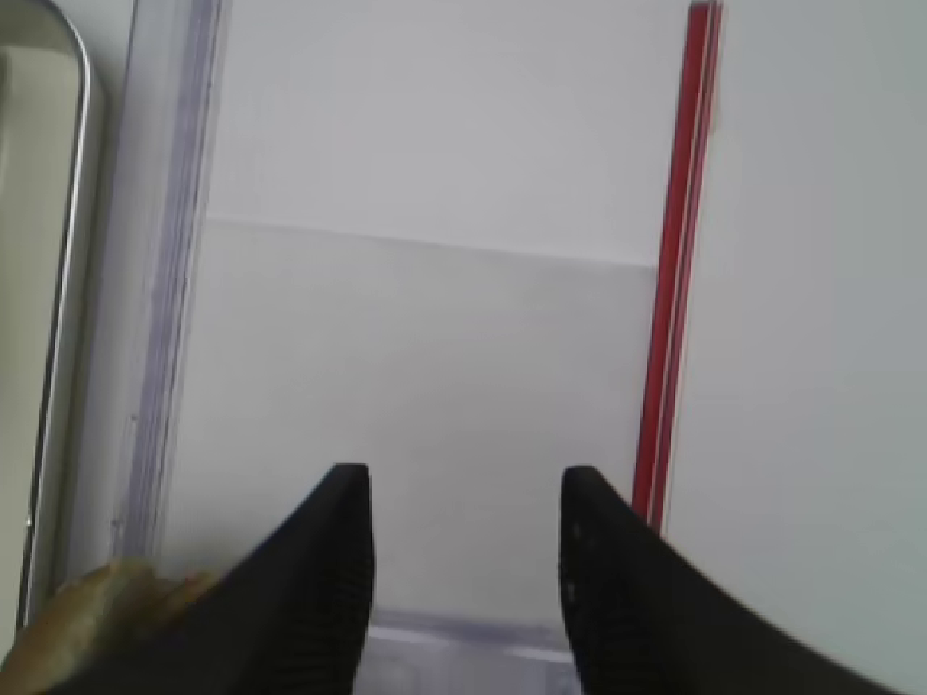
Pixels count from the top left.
Reaching the sesame buns at <102, 610> means the fingers travel 0.083 m left, 0.052 m down and 0.023 m forward.
